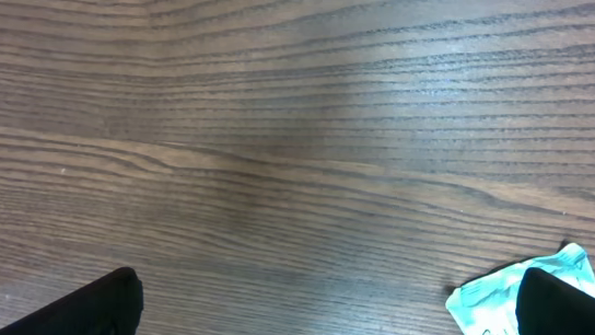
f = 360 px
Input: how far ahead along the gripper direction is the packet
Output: 3.2 in
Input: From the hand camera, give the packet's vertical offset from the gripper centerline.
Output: 3.8 in down
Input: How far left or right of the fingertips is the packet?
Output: 3.7 in to the right
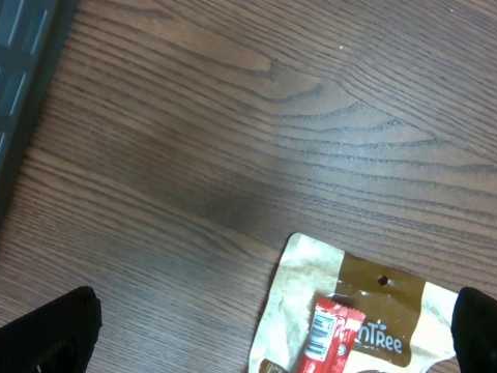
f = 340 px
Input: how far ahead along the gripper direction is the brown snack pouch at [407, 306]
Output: 4.7 in
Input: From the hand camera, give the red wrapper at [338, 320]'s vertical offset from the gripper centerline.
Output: 4.4 in down
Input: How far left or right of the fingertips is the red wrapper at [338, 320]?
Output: 1.8 in to the right
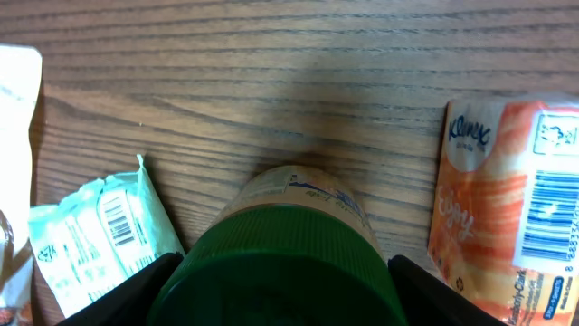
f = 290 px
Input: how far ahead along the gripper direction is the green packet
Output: 1.9 in
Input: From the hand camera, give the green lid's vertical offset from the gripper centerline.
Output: 1.0 in up
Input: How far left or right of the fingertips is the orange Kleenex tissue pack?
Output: 2.6 in to the right
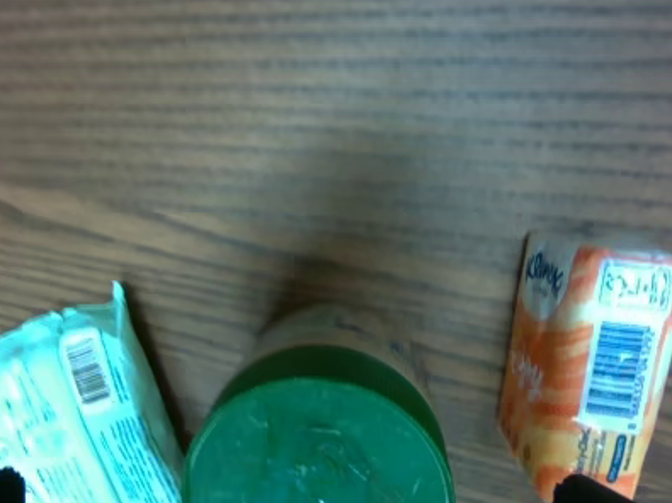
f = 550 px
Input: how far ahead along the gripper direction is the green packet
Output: 4.0 in
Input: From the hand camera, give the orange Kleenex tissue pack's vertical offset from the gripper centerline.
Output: 0.6 in up
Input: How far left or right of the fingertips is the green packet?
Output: 3.5 in to the left
